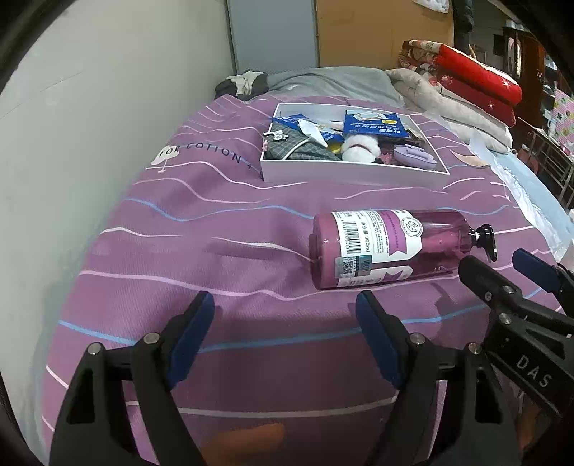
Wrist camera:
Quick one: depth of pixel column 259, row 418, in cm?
9.2 centimeters.
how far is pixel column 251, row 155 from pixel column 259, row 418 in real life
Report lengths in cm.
30.6 centimeters.
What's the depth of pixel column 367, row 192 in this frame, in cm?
23.8 centimeters.
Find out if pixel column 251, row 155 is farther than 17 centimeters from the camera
Yes.
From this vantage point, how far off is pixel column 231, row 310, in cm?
13.8 centimeters.
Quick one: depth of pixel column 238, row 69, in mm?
903 millimeters.
